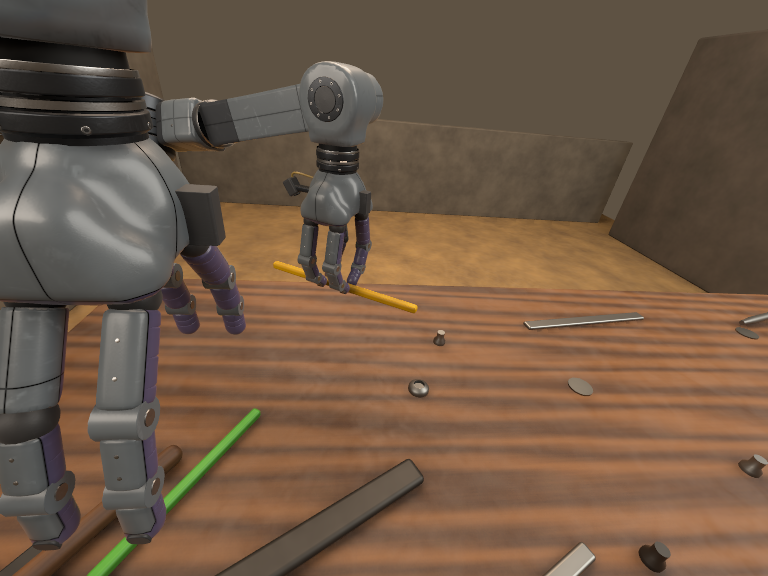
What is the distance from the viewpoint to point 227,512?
1.343ft

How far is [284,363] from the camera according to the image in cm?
63.0

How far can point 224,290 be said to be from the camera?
286mm

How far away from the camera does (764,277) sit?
7.924 feet

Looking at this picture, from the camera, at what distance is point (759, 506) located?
474 millimetres

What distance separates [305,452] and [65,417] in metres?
0.366

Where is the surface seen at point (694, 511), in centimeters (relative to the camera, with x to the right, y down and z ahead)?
(43.0, 30.9, 46.0)

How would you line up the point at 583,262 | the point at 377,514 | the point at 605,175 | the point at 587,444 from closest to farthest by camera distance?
the point at 377,514
the point at 587,444
the point at 583,262
the point at 605,175

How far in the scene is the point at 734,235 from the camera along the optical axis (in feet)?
8.554

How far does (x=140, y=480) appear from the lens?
0.165 meters

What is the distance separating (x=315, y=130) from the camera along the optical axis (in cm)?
42.3

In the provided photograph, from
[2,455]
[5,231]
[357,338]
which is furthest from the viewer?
[357,338]

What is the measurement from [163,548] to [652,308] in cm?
116.8

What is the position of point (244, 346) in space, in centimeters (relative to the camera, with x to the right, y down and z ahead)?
(-27.7, 11.6, 66.0)

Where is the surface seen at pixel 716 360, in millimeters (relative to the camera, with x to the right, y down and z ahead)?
(755, 165, 754)

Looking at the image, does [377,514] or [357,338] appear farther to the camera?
[357,338]

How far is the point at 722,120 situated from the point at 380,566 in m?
3.991

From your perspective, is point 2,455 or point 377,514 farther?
point 377,514

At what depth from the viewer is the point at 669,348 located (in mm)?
778

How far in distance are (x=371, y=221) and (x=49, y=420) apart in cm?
349.1

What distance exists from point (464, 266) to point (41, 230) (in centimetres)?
282.3

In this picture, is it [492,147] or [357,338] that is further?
[492,147]

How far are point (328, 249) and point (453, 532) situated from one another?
400mm
